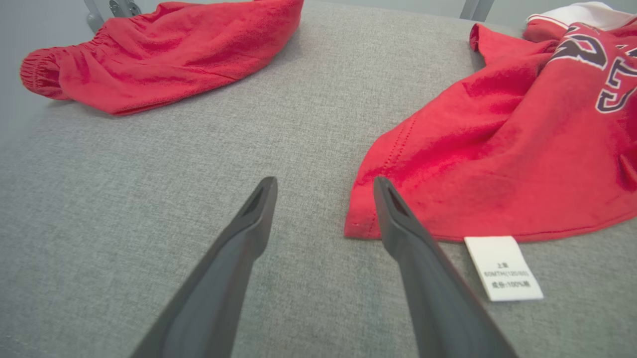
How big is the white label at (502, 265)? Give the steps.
Physical size ≈ 3.2 cm
Edge pixels: (490, 236), (517, 301)
Apparent size = sqrt((517 - 490)^2 + (301 - 236)^2) = 70 px
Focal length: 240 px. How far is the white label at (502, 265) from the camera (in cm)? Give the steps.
Distance = focal length * physical size / apparent size = 240 * 3.2 / 70 = 11.0 cm
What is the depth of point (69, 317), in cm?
11.6
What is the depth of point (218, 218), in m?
0.14
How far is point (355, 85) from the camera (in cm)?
20.5
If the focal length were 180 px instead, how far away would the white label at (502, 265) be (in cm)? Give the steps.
Distance = focal length * physical size / apparent size = 180 * 3.2 / 70 = 8.2 cm
